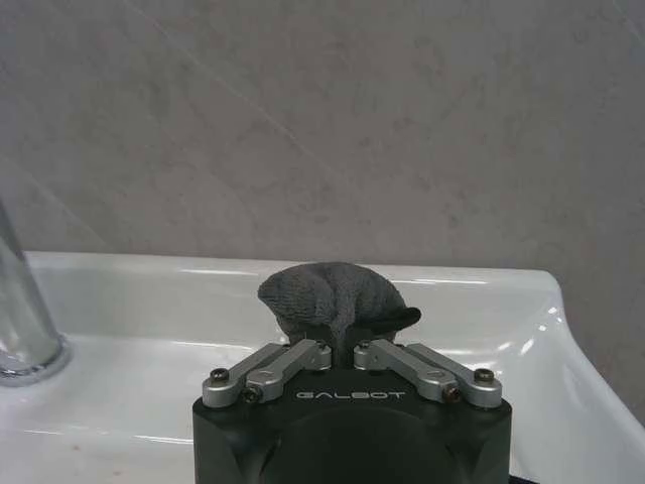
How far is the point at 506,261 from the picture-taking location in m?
0.313

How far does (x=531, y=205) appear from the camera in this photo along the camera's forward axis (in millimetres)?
294

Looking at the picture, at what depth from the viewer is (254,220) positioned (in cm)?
31.0

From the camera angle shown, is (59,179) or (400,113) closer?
(400,113)

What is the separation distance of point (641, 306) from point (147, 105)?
0.421 metres

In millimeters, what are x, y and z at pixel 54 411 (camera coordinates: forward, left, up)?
(267, 180, -114)

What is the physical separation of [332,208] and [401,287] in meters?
0.081

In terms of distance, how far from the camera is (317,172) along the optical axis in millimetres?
292

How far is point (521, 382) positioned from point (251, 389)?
227 millimetres

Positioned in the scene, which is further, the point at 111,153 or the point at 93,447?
the point at 111,153

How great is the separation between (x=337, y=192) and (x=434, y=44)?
0.384 feet

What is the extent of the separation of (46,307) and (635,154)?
1.531 feet

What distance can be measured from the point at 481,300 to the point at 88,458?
29.2 centimetres

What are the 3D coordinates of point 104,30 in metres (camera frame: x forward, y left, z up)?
(0.260, 0.143, 0.144)

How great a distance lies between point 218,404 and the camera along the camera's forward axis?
0.115 m

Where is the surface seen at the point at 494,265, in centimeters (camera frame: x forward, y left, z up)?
(31.6, -14.2, -1.6)

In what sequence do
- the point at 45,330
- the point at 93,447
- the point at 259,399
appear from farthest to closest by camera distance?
the point at 45,330
the point at 93,447
the point at 259,399

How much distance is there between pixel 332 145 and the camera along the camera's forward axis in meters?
0.283

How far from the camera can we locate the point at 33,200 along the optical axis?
315 millimetres

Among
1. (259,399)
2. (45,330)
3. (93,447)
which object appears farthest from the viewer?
(45,330)

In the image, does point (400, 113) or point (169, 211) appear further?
point (169, 211)

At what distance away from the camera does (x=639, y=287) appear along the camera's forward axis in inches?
12.51

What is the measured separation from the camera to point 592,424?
219 millimetres
